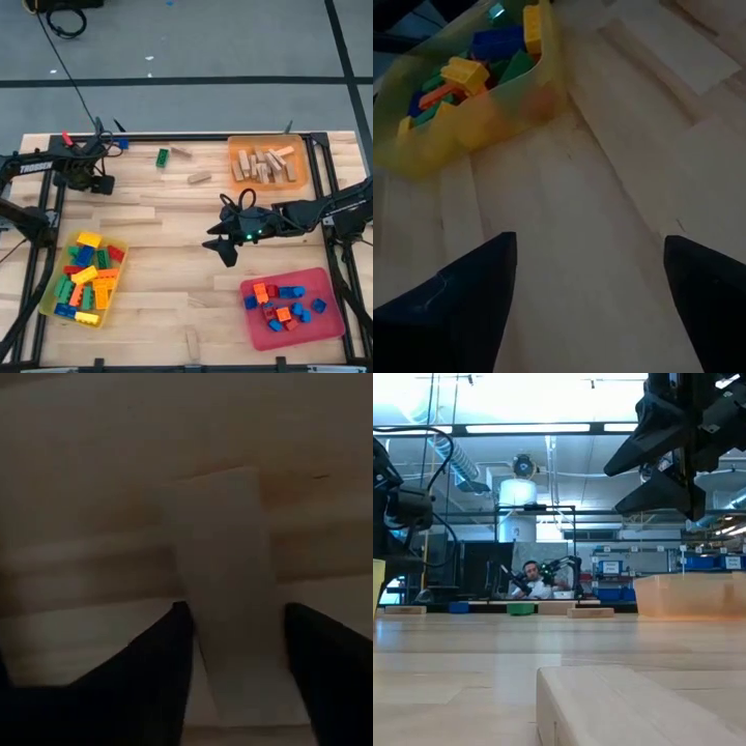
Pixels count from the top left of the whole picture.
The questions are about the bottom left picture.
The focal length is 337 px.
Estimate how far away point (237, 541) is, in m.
0.090
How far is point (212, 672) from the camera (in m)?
0.104
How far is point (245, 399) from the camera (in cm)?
8.7
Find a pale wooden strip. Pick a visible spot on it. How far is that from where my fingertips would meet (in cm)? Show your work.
Where the fingertips would meet: pixel (243, 621), depth ≈ 11.0 cm
Pale wooden strip: pixel (225, 597), depth ≈ 9.6 cm
Forward = object depth - fingertip depth = 9.6 - 11.0 = -1.4 cm
Right of the fingertips ≈ -0.6 cm
Down from the fingertips ≈ -0.9 cm
Distance = √(forward² + right² + down²) = √((-1.4)² + (-0.6)² + (-0.9)²) = 1.8 cm
